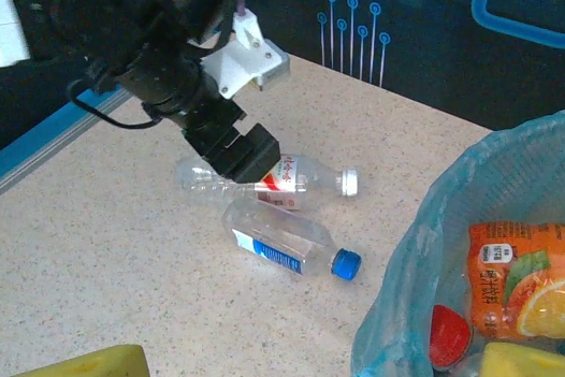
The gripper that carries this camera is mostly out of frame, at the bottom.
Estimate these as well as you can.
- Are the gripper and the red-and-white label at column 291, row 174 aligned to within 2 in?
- no
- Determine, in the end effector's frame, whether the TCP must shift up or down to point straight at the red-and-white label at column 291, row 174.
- down
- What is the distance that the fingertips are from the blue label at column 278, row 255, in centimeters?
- 37.1 cm
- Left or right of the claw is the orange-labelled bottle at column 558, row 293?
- right
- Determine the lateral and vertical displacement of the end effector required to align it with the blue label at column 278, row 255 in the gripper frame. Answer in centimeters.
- left: 3.4 cm, then down: 17.7 cm
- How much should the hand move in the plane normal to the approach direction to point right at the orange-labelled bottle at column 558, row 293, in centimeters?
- right: 12.1 cm, then down: 5.5 cm
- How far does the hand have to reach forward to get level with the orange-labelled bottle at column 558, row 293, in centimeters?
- 9.7 cm
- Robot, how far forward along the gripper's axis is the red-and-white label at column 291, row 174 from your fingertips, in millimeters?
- 395 mm
